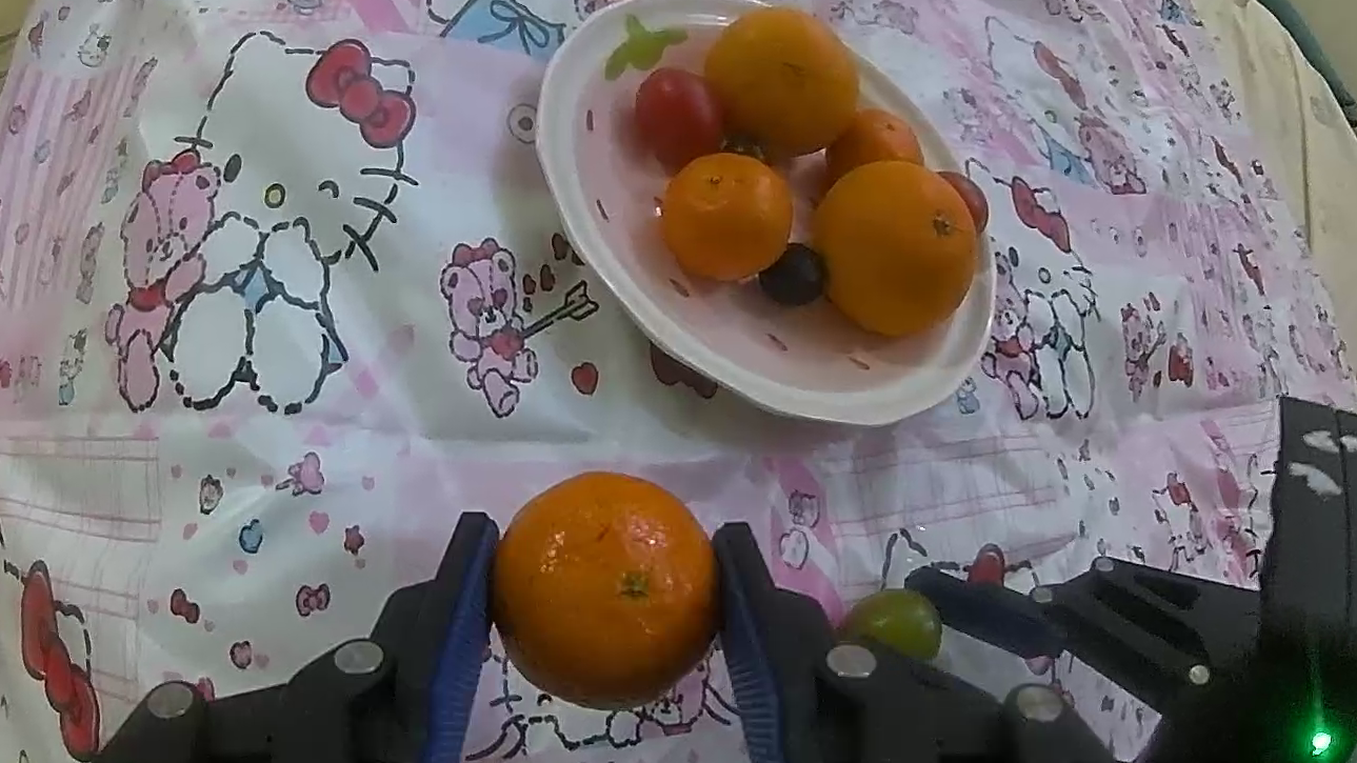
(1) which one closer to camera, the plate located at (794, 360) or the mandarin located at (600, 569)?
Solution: the mandarin
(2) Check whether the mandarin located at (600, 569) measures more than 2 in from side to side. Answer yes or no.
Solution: no
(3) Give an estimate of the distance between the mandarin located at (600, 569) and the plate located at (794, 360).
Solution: 5.6 in
